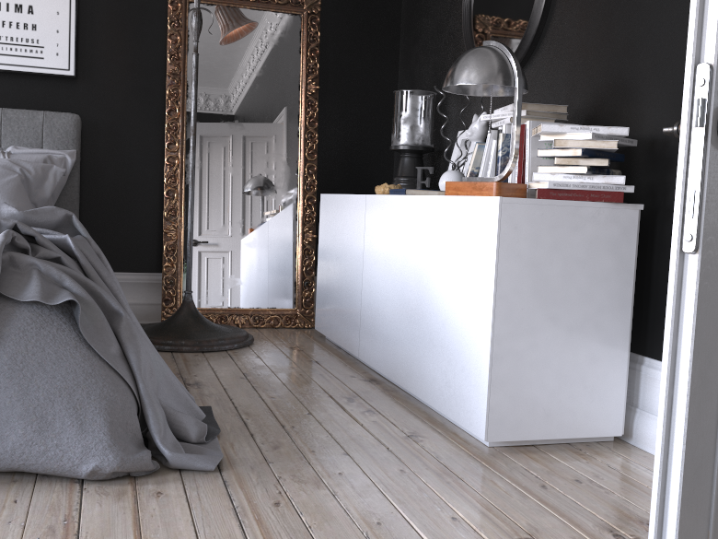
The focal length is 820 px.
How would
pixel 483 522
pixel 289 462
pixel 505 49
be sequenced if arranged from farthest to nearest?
pixel 505 49
pixel 289 462
pixel 483 522

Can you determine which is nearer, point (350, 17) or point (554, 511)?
point (554, 511)

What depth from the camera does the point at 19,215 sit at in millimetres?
2873

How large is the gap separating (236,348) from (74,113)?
177cm

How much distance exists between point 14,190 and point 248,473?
8.50 ft

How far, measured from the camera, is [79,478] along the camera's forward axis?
7.71 feet

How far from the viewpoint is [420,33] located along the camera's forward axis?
5.27 meters

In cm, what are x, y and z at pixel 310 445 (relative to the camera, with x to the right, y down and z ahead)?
(-17, 61, 281)

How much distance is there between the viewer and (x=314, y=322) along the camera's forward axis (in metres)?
5.38

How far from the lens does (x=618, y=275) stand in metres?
2.90

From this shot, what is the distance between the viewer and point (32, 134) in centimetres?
484

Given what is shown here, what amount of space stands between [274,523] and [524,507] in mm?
719

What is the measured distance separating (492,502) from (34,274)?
1567 millimetres

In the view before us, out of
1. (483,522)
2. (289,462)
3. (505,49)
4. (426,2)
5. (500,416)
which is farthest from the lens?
(426,2)

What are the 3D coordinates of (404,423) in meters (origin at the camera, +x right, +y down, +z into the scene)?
(0.18, 0.60, 3.16)

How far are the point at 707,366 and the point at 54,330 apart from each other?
74.8 inches

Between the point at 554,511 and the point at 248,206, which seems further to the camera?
the point at 248,206

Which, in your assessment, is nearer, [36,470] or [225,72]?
[36,470]

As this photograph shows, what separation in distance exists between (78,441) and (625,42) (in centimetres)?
244

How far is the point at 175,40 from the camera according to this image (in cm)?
511

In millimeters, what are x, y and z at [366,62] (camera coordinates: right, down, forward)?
(53, -1414, 5573)

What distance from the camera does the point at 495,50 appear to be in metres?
3.02

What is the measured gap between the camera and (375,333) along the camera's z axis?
13.0ft
